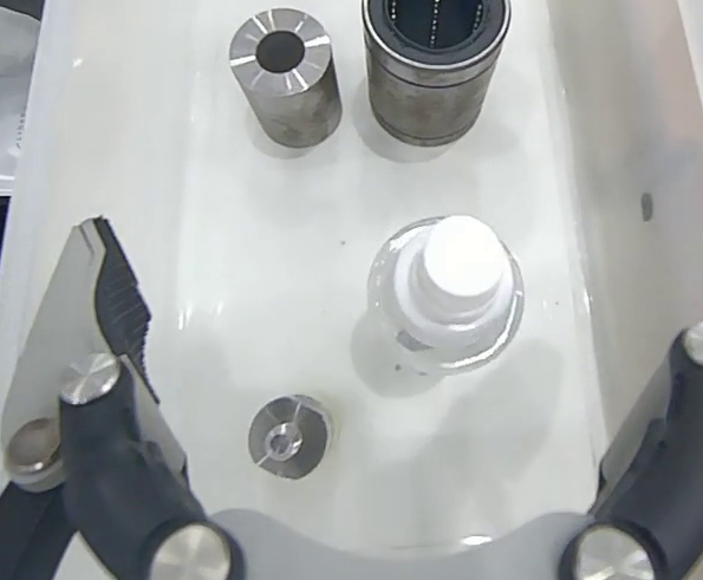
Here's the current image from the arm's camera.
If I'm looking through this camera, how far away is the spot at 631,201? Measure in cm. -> 19.3
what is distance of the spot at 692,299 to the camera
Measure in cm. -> 15.9
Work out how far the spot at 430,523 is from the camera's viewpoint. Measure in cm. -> 22.9
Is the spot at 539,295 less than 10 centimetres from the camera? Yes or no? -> no
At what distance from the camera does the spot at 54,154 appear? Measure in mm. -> 161
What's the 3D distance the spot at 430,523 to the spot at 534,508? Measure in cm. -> 4.0
